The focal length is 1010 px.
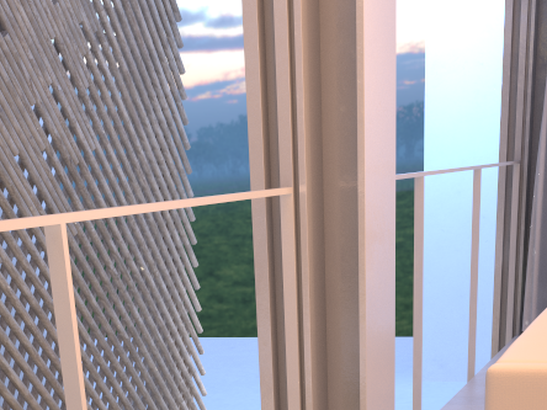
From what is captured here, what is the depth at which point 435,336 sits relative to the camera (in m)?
9.62

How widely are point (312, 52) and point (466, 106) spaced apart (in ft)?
26.9

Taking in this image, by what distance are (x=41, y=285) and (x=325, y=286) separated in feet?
8.23

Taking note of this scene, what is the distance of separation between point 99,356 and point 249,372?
6486mm

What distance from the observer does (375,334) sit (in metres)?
1.45

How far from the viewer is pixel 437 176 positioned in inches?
378

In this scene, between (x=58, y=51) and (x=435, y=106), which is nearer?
(x=58, y=51)

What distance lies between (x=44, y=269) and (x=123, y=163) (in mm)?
936

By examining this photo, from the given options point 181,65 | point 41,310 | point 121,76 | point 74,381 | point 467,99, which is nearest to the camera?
point 74,381

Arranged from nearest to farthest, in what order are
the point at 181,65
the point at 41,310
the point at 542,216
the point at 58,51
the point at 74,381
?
the point at 74,381 < the point at 542,216 < the point at 41,310 < the point at 58,51 < the point at 181,65

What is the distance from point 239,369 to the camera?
10824mm

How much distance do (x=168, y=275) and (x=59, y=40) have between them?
131 centimetres

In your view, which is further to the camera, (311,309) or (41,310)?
(41,310)

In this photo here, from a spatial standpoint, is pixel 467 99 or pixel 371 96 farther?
pixel 467 99

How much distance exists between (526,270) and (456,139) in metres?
6.37

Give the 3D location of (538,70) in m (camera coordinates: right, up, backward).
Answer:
(0.73, 0.33, -3.22)

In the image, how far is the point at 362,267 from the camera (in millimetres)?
1412

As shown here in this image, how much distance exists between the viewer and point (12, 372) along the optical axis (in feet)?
11.7

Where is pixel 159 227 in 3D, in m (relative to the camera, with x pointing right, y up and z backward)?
(-0.54, -0.10, -5.10)

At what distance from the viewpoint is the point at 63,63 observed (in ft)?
14.3

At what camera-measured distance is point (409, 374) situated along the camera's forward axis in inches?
394

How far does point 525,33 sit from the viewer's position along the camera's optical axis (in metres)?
3.17

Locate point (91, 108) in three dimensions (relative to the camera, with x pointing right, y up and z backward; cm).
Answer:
(-72, 35, -442)
